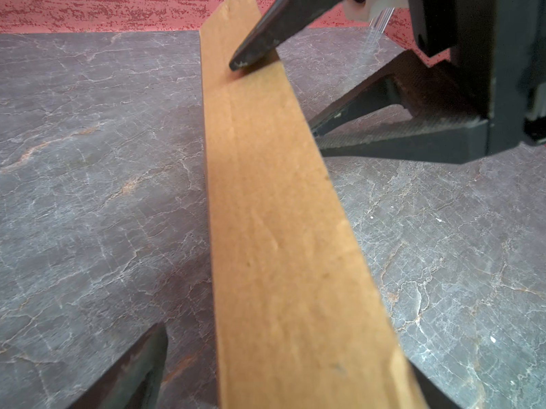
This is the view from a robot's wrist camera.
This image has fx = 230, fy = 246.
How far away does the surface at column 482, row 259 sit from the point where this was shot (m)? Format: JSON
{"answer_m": 0.284}
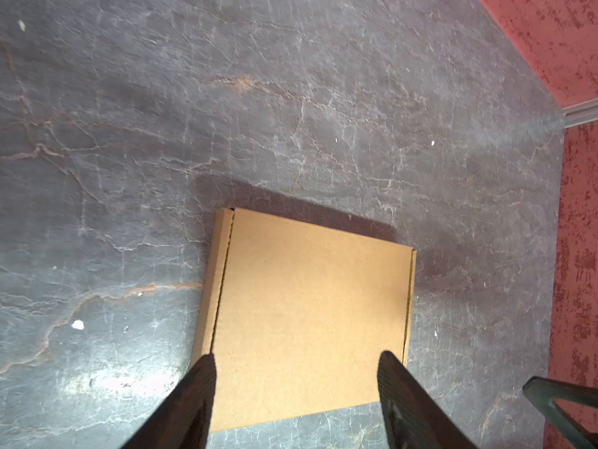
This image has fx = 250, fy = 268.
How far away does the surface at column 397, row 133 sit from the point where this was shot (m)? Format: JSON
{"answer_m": 0.325}
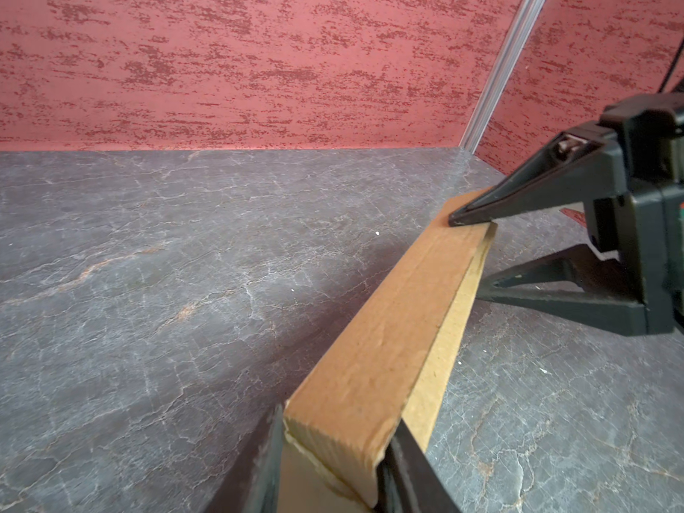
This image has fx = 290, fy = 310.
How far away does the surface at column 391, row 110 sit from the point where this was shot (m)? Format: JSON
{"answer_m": 0.678}
